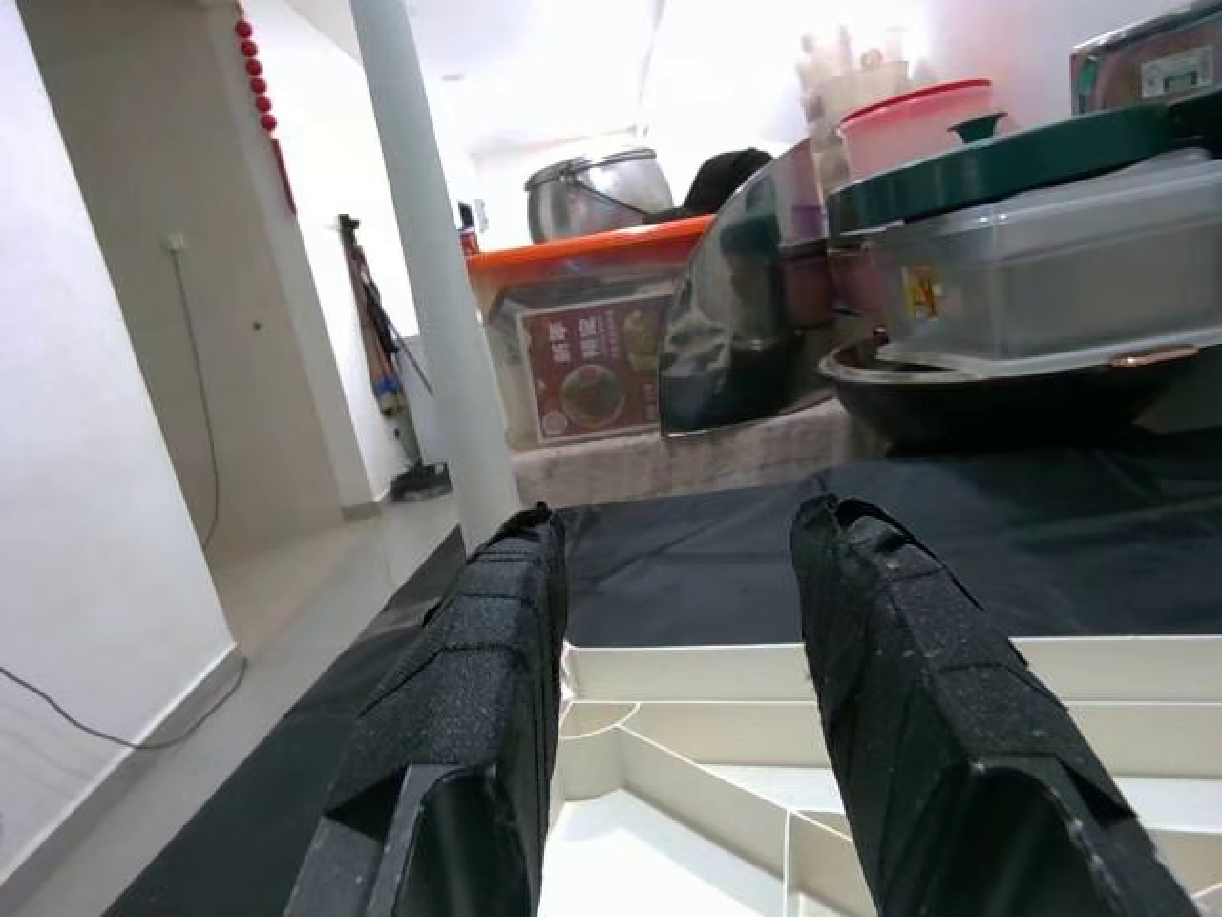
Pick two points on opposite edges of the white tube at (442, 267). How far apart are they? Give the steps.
Physical size ≈ 2.8 cm
Opposite edges: (409, 274), (464, 263)
Size in the image = √((464 - 409)² + (274 - 263)²) = 56 px
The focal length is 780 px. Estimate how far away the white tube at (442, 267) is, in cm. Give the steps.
Depth = focal length × physical size / size in the image = 780 × 2.8 / 56 = 39.0 cm
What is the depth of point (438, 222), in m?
0.38
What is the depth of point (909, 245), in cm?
81.0
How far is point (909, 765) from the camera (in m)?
0.07
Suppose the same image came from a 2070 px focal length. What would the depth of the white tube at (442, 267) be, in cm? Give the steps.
Depth = focal length × physical size / size in the image = 2070 × 2.8 / 56 = 103.5 cm
